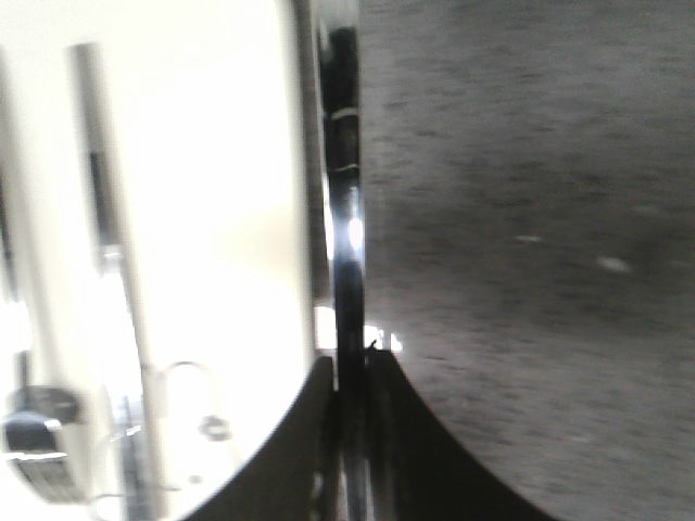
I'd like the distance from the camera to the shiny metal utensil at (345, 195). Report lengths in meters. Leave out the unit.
0.100
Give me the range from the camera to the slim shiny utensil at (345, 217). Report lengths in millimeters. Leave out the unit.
101
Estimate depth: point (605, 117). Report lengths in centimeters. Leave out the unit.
18.6
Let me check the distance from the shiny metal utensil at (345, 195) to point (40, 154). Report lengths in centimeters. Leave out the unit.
16.3
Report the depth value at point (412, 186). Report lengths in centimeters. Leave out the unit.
19.6
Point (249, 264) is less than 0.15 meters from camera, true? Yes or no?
No
